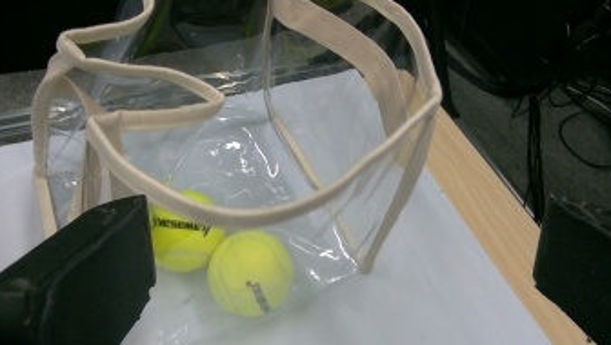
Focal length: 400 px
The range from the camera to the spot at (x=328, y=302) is 34.5 cm.
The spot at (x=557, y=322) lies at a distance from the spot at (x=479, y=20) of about 133.6 cm.
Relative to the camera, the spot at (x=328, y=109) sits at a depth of 47.3 cm.
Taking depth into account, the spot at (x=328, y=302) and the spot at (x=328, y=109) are 22.9 cm apart.
